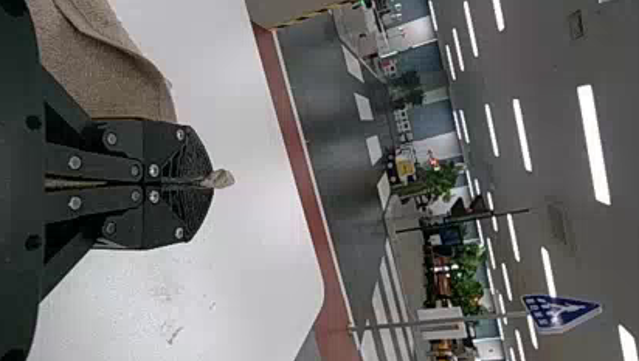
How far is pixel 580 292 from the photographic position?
4770 mm

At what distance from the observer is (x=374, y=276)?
469.8cm

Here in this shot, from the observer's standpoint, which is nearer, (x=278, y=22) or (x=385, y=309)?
(x=278, y=22)

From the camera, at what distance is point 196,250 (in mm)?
321

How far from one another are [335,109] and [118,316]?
474.3cm

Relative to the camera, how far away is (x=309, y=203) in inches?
118.28

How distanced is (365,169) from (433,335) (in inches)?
148.19

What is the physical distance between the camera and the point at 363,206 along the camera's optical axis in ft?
16.817

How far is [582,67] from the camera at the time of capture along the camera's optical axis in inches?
130.39

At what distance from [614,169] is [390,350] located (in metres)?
3.432

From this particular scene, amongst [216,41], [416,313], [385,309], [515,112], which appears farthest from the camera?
[416,313]

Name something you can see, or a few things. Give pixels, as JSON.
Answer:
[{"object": "towel", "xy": [109, 67]}]

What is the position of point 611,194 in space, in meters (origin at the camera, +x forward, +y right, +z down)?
(3.301, 2.945, 0.141)

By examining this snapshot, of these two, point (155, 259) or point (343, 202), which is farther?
point (343, 202)

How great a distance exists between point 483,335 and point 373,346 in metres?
11.141

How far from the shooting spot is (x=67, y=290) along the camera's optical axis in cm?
21.1

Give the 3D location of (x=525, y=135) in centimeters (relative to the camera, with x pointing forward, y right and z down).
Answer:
(560.4, 348.3, -76.3)

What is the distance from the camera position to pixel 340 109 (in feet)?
16.586
